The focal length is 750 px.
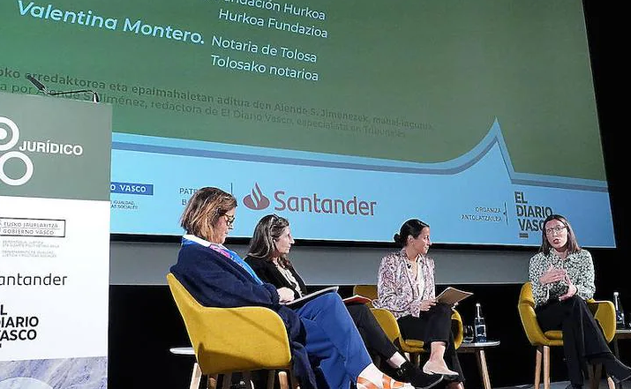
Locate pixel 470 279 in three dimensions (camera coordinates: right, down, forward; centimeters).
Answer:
(91, 50, 451)

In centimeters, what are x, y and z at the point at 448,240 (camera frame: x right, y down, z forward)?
(77, 26, 439)

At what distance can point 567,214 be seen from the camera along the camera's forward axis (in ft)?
16.3

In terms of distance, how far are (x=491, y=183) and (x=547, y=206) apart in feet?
1.62

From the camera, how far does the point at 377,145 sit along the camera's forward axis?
165 inches

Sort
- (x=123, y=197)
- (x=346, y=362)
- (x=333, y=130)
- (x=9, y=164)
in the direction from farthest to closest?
(x=333, y=130), (x=123, y=197), (x=346, y=362), (x=9, y=164)

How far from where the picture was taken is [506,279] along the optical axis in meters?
4.65

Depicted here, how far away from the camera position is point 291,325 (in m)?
2.79

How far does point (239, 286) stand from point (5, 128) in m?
1.17

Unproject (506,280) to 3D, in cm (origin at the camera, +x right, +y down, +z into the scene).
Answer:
(115, 52, 465)

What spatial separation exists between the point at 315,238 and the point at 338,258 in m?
0.25

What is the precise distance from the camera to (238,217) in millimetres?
3697

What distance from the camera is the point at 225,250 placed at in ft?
9.18

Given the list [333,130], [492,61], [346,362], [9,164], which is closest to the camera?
[9,164]

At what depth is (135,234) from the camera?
3.39 metres

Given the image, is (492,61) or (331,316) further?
(492,61)

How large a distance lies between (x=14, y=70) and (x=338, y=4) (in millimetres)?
1851

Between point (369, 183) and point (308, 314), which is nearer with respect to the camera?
point (308, 314)

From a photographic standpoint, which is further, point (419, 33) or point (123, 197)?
point (419, 33)

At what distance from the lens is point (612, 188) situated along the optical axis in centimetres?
566

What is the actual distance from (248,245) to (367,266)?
768mm

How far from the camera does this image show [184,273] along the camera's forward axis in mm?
2759

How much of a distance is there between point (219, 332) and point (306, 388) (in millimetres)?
381
